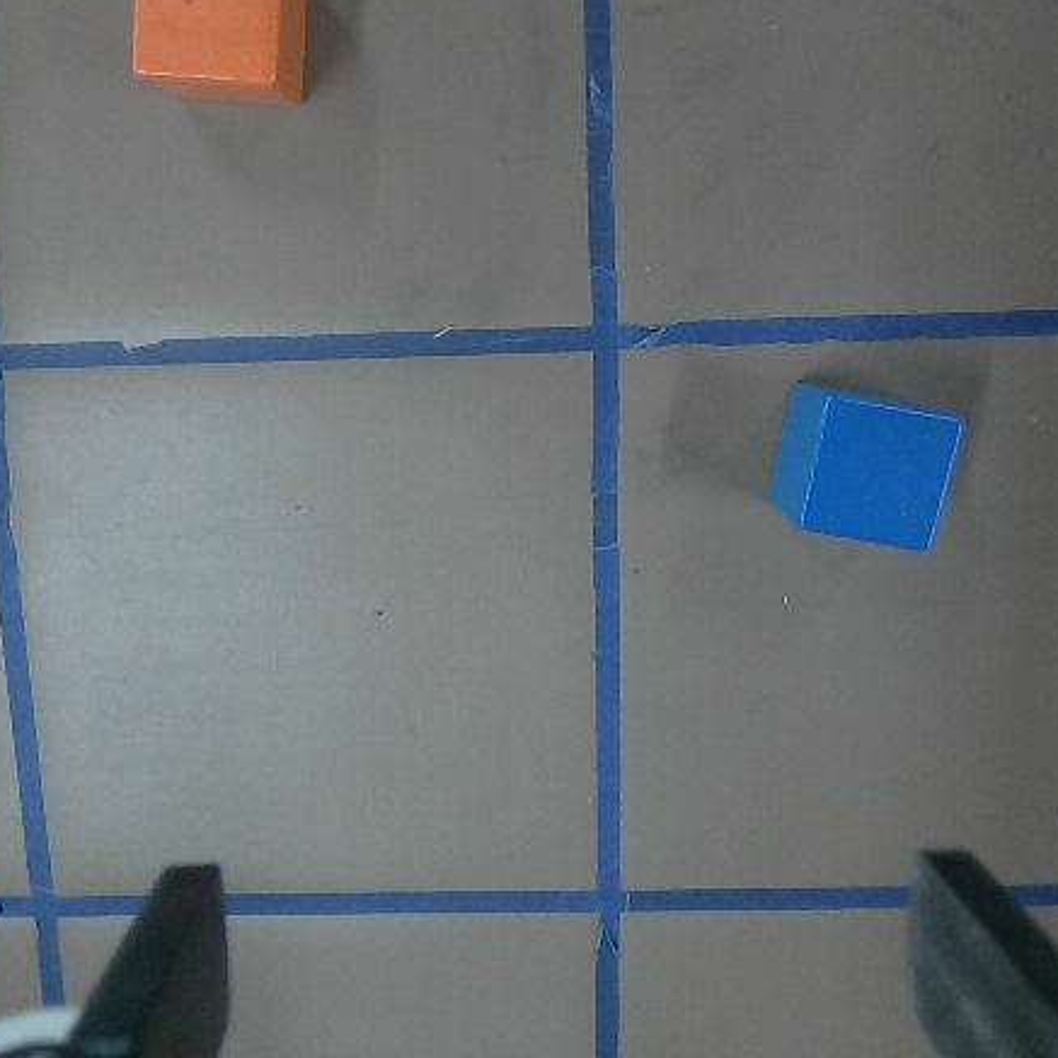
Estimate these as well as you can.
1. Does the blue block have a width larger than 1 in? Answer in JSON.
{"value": true}
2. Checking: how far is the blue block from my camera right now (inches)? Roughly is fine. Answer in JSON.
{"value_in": 15}
